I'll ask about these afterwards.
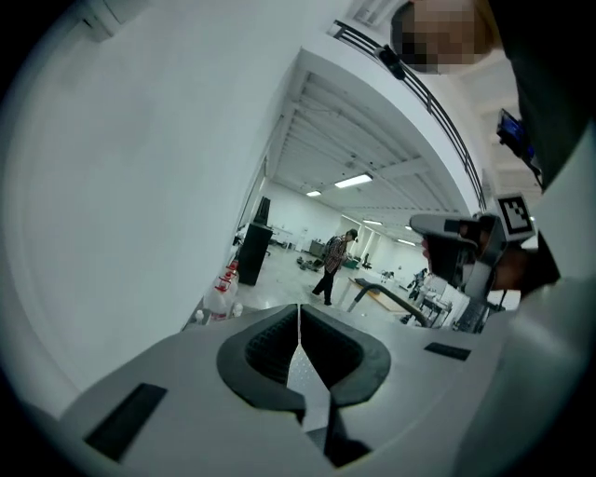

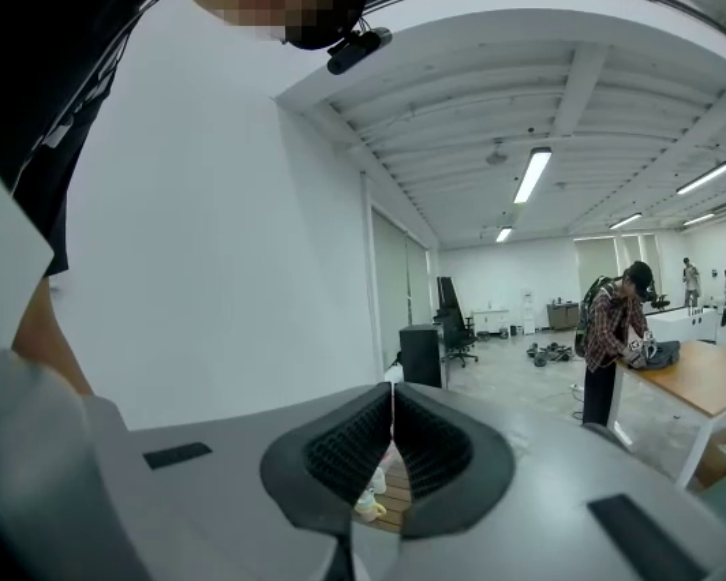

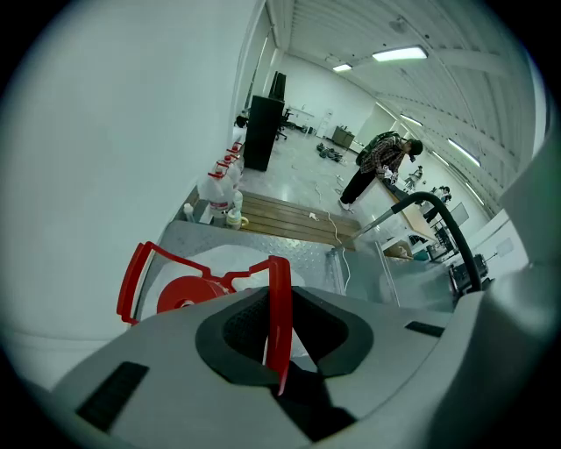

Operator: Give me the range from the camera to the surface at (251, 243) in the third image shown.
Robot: I'd say 0.74 m.
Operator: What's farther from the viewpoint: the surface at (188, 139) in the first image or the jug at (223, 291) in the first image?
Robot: the jug at (223, 291) in the first image
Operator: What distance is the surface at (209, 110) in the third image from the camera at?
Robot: 0.74 m from the camera.
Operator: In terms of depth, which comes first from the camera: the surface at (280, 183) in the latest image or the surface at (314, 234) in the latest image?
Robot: The surface at (314, 234) in the latest image is closer to the camera.
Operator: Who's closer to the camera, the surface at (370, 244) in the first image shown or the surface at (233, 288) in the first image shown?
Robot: The surface at (233, 288) in the first image shown is in front.
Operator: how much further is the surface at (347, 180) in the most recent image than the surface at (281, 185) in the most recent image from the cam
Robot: It's 1.05 m deeper.
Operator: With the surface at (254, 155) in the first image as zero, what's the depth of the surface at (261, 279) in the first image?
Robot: 1.34 m behind.
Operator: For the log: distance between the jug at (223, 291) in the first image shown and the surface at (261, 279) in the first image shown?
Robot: They're about 1.51 m apart.
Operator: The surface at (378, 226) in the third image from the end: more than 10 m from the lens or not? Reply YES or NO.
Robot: NO.
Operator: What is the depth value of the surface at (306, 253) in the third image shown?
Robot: Close to 0.81 m.
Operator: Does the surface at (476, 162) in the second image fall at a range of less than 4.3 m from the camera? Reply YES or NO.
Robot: YES.
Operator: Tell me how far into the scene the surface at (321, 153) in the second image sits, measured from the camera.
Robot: Maybe 1.40 m.
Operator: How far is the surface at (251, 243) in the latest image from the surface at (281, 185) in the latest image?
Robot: 1.44 m or so.
